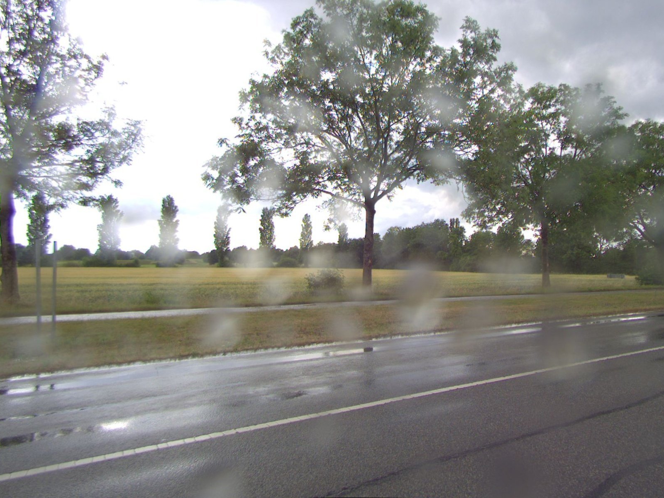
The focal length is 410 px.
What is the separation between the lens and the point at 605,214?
932 inches

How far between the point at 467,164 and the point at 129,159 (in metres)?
12.2

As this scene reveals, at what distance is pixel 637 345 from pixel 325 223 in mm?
17522

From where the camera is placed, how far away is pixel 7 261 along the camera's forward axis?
1413 cm

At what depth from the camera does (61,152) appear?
47.5 ft

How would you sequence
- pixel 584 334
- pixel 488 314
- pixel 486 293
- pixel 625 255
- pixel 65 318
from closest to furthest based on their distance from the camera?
pixel 584 334, pixel 65 318, pixel 488 314, pixel 486 293, pixel 625 255

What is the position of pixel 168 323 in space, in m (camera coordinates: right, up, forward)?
(-4.01, -1.76, 10.36)

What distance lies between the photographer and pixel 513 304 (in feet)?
46.7

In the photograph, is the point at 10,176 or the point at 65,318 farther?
the point at 10,176

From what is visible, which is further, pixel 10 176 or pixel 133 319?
pixel 10 176

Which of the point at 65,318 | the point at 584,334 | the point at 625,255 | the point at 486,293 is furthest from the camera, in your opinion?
the point at 625,255

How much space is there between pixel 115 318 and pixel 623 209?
2645 cm

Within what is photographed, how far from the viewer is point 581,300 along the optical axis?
15563mm

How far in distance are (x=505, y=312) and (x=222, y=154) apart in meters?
11.0

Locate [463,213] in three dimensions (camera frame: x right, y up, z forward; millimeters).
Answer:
(8908, 2323, 27163)

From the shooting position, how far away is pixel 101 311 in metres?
12.7

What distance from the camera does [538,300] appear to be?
1563cm

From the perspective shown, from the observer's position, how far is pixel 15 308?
42.7ft

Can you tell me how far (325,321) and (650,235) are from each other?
33.0m

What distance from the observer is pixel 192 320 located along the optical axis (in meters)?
10.7

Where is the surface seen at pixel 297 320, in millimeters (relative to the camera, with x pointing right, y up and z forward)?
(-883, -1797, 10745)

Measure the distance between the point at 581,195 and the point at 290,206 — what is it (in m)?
15.0

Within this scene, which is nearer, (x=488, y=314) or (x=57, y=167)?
(x=488, y=314)
